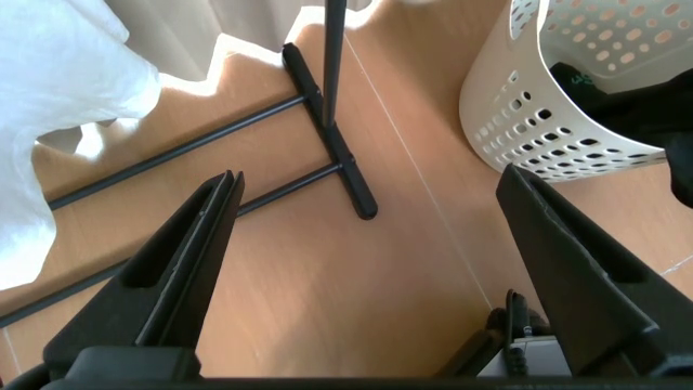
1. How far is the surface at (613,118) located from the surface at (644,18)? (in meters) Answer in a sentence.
The distance of the surface at (613,118) from the surface at (644,18) is about 0.203 m.
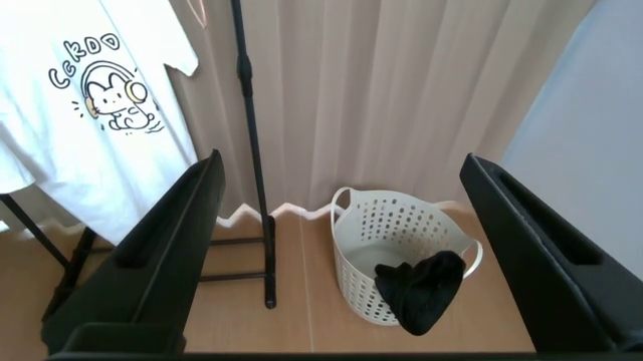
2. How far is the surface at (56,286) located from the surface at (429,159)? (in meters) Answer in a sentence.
The distance of the surface at (56,286) from the surface at (429,159) is about 1.525 m.
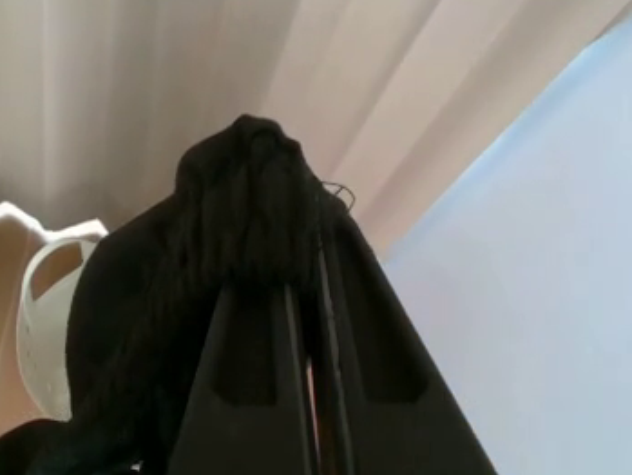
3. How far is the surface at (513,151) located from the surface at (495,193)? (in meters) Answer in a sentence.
The distance of the surface at (513,151) from the surface at (495,193) is about 0.077 m.
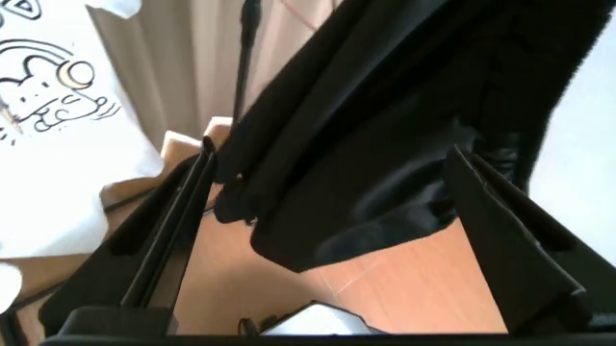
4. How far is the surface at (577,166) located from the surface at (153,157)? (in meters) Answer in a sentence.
The distance of the surface at (577,166) from the surface at (153,157) is about 1.374 m.
